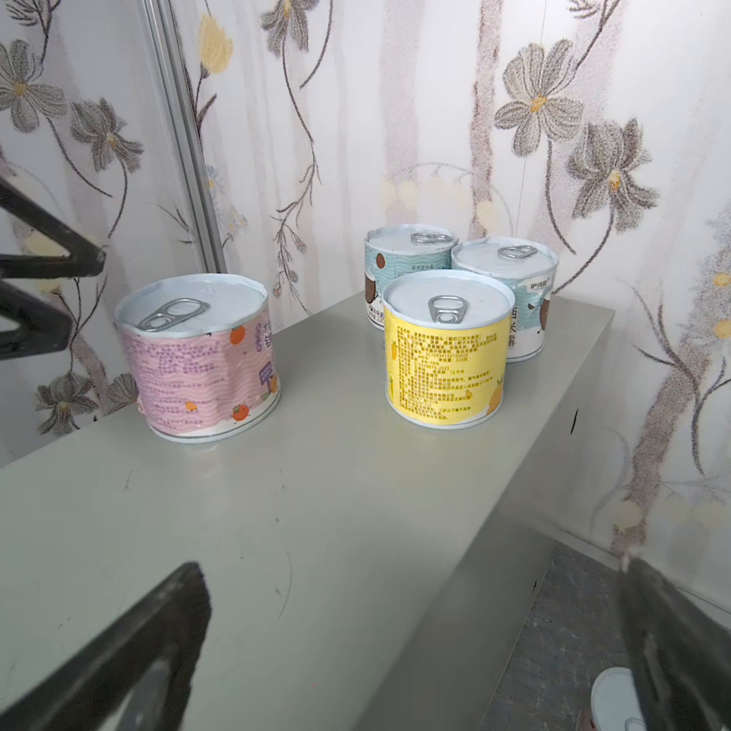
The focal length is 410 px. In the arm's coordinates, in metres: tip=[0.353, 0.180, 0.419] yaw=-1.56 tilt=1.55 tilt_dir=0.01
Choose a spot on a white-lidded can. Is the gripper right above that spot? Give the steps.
White-lidded can: at (409, 247)
Spot straight below the gripper: (405, 728)
Offset right in the image ≈ 0.001 m
Offset up in the image ≈ 0.254 m
Image right, in the arm's axes = (cos(yaw), sin(yaw)) = (cos(-1.56), sin(-1.56)) = (0.011, -1.000)
Image up, in the arm's axes = (-sin(yaw), cos(yaw)) = (1.000, 0.011)
Move = offset right × image right + offset up × image up = 0.001 × (0.011, -1.000) + 0.254 × (1.000, 0.011) = (0.254, 0.002) m
Target = tip + move = (0.353, 0.180) + (0.254, 0.002) = (0.607, 0.182) m
Length of the move = √(0.254² + 0.002²) = 0.254 m
Lined up (within 0.02 m)? 0.254 ≥ 0.02, so no
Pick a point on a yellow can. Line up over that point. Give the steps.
Yellow can: at (445, 308)
Spot straight below the gripper: (405, 728)
Offset right in the image ≈ 0.021 m
Offset up in the image ≈ 0.149 m
Image right, in the arm's axes = (cos(yaw), sin(yaw)) = (cos(-1.56), sin(-1.56)) = (0.011, -1.000)
Image up, in the arm's axes = (-sin(yaw), cos(yaw)) = (1.000, 0.011)
Move = offset right × image right + offset up × image up = 0.021 × (0.011, -1.000) + 0.149 × (1.000, 0.011) = (0.149, -0.019) m
Target = tip + move = (0.353, 0.180) + (0.149, -0.019) = (0.502, 0.161) m
Length of the move = √(0.149² + (-0.019)²) = 0.150 m
Lined up already (within 0.02 m)? 0.150 ≥ 0.02, so no
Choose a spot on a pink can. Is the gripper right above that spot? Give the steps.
Pink can: at (194, 323)
Spot straight below the gripper: (405, 728)
Offset right in the image ≈ -0.108 m
Offset up in the image ≈ 0.130 m
Image right, in the arm's axes = (cos(yaw), sin(yaw)) = (cos(-1.56), sin(-1.56)) = (0.011, -1.000)
Image up, in the arm's axes = (-sin(yaw), cos(yaw)) = (1.000, 0.011)
Move = offset right × image right + offset up × image up = -0.108 × (0.011, -1.000) + 0.130 × (1.000, 0.011) = (0.129, 0.109) m
Target = tip + move = (0.353, 0.180) + (0.129, 0.109) = (0.482, 0.289) m
Length of the move = √(0.129² + 0.109²) = 0.169 m
Lined up (within 0.02 m)? 0.169 ≥ 0.02, so no
